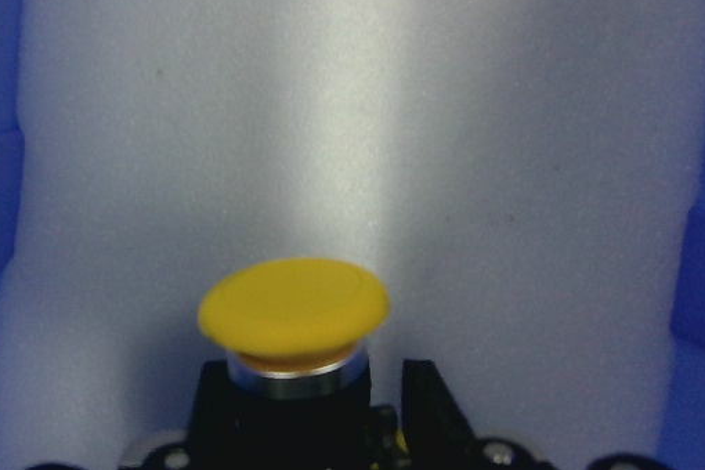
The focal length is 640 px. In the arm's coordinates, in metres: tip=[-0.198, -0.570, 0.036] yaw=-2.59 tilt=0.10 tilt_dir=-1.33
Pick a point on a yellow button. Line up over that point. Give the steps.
Yellow button: pixel (290, 310)
Where the gripper would land: (318, 400)
Gap right in the picture ≈ -0.007 m
Gap up in the picture ≈ 0.028 m
Picture right, in the arm's axes = (cos(yaw), sin(yaw)) = (cos(-2.59), sin(-2.59)) = (-0.852, -0.524)
Picture up, in the arm's axes = (-sin(yaw), cos(yaw)) = (0.524, -0.852)
Move = gap right × picture right + gap up × picture up = -0.007 × (-0.852, -0.524) + 0.028 × (0.524, -0.852) = (0.021, -0.020) m
New position = tip + move = (-0.198, -0.570) + (0.021, -0.020) = (-0.177, -0.590) m
Length of the move = √(0.021² + (-0.020)²) = 0.029 m
Lined up before the move (within 0.02 m)? 0.029 ≥ 0.02, so no
